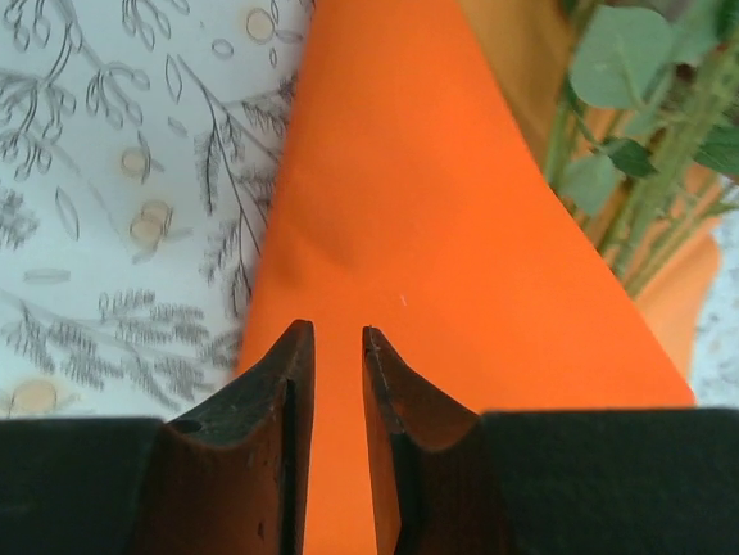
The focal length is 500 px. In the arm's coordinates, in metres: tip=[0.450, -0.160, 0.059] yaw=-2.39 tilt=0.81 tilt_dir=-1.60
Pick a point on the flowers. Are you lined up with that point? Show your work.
Flowers: pixel (658, 154)
Going straight down, the gripper lands at: (270, 294)
Offset right in the picture ≈ 0.144 m
Offset up in the picture ≈ 0.044 m
Picture right, in the arm's axes = (cos(yaw), sin(yaw)) = (cos(-2.39), sin(-2.39)) = (-0.731, -0.683)
Picture up, in the arm's axes = (-sin(yaw), cos(yaw)) = (0.683, -0.731)
Move = offset right × picture right + offset up × picture up = 0.144 × (-0.731, -0.683) + 0.044 × (0.683, -0.731) = (-0.075, -0.131) m
Target = tip + move = (0.450, -0.160) + (-0.075, -0.131) = (0.375, -0.291) m
Distance to move = √((-0.075)² + (-0.131)²) = 0.151 m
Lined up (within 0.02 m)? 0.151 ≥ 0.02, so no
